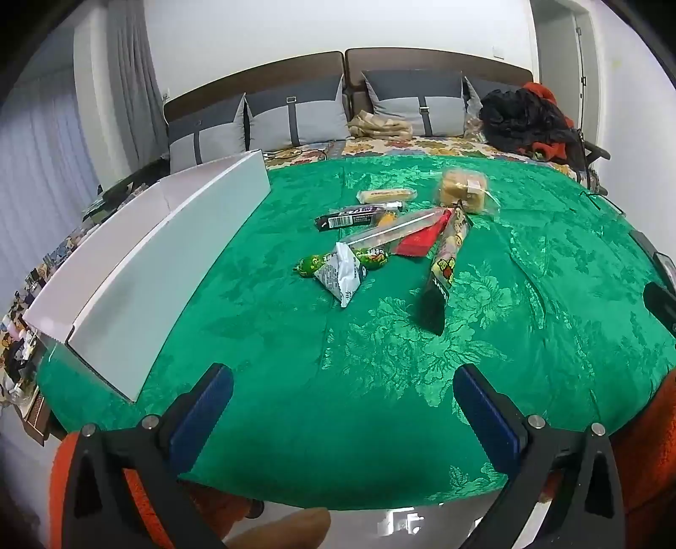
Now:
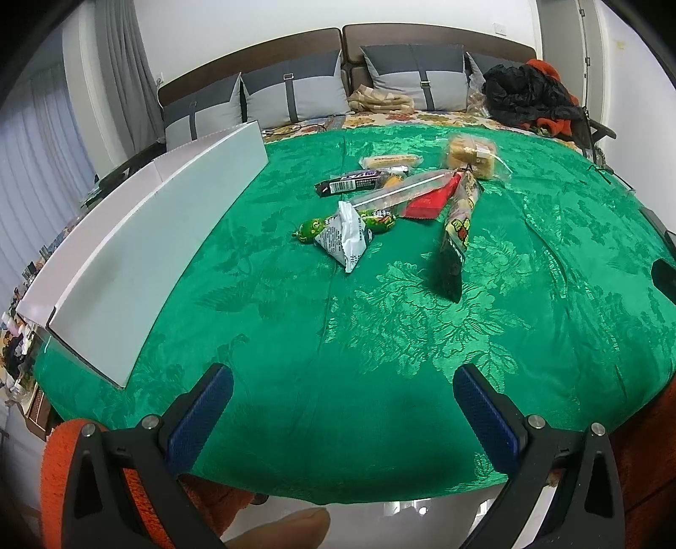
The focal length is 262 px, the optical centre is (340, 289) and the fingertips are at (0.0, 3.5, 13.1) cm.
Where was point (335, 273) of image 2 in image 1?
[331, 307]
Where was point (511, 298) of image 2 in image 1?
[490, 330]
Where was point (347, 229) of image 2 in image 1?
[343, 267]
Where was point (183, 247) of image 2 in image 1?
[191, 272]
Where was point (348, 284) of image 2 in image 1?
[343, 318]
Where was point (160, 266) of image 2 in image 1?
[170, 292]
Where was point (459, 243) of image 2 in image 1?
[443, 281]
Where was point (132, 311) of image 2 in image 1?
[144, 332]
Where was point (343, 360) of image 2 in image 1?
[337, 385]
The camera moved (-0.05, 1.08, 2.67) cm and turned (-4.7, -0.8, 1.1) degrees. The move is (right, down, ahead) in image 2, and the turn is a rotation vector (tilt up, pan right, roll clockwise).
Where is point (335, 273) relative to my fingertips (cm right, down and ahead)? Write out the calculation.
Match in image 1: (331, 307)
Lens distortion: small
Corrected for the turn = (331, 307) rotated by (4.7, 0.8, -1.1) degrees = (335, 286)
Shift in y = 286 - 273 = 13 px
Pixels from centre = 286 - 289 = -3 px
Depth = (focal length * move down - pixels from centre * move ahead) / shift = (262 * 1.08 - (-3) * 2.67) / 13 = (282.96 - (-8.01)) / 13 = 290.97 / 13 = 22.4 cm
Right of the camera = (x - centre x) * depth / focal length = (335 - 340) * 22.4 / 262 = -0.4 cm
Down from the camera = (y - centre y) * depth / focal length = (273 - 289) * 22.4 / 262 = -1.4 cm
From the fingertips = (right, down, depth) - fingertips = (-0.4, -1.4, 22.4) - (0.0, 3.5, 13.1) = (-0.4, -4.9, 9.3) cm
Between the fingers? no
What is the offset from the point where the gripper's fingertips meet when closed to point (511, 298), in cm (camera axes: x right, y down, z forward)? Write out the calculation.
Match in image 1: (490, 330)
Lens distortion: too large to triangulate
Depth ≈ 18.3 cm
Right of the camera ≈ 14.0 cm
Down from the camera ≈ 0.8 cm
From the fingertips = (right, down, depth) - fingertips = (14.0, 0.8, 18.3) - (0.0, 3.5, 13.1) = (14.0, -2.7, 5.2) cm
Between the fingers? no
